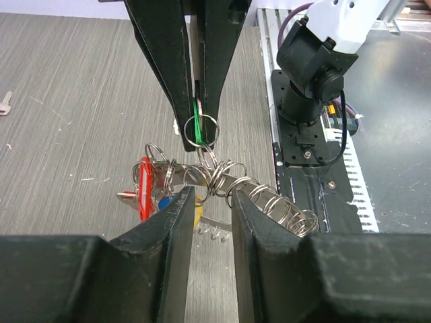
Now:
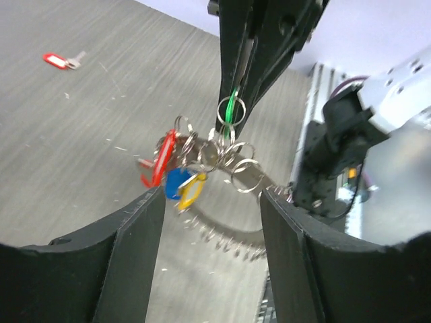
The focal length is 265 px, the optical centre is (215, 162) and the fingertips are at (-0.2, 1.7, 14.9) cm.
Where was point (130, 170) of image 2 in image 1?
[105, 198]
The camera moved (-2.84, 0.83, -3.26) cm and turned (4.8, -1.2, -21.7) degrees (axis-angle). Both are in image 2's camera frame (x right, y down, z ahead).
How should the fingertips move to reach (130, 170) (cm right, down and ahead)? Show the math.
Match in image 1: (105, 198)
Lens distortion: small
With the camera's turn undone = (105, 198) rotated by (-4.8, 1.2, 21.7) degrees = (101, 177)
Parallax in x = 101 - 130 = -29 px
Pixels from centre = 101 - 215 = -114 px
Depth = (focal length · move right - pixels from centre · move ahead) / parallax = (265 · (-2.84) - (-114) · (-3.26)) / (-29) = (-752.6 - 371.64) / (-29) = -1124.24 / (-29) = 38.8 cm
Right of the camera = (x - centre x) · depth / focal length = (130 - 215) · 38.8 / 265 = -12.4 cm
Down from the camera = (y - centre y) · depth / focal length = (170 - 162) · 38.8 / 265 = 1.2 cm
Offset = (right, down, depth) - fingertips = (-12.4, 1.2, 38.8) - (-0.2, 1.7, 14.9) = (-12.2, -0.5, 23.9) cm
Between the fingers? no
